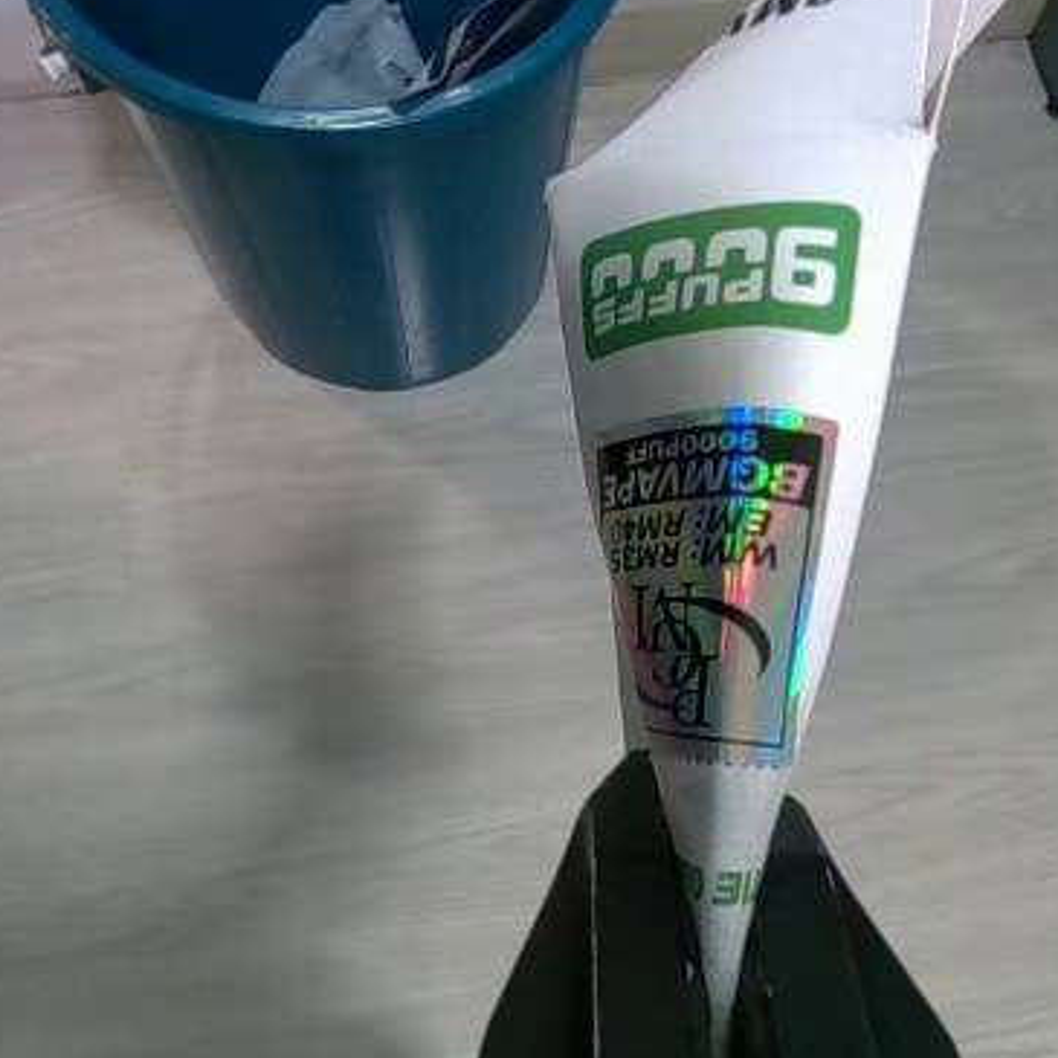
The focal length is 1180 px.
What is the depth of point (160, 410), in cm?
78.3
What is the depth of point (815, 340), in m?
0.071
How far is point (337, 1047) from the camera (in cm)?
67.5
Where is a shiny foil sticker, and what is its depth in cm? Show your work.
Position in the image: (708, 497)
Endpoints: (675, 753), (720, 411)
Size in pixels = √((720 − 675)² + (753 − 411)²) = 345 px
True size ≈ 2.1 cm
Distance = focal length × true size / size in pixels = 1180 × 2.1 / 345 = 7.2 cm
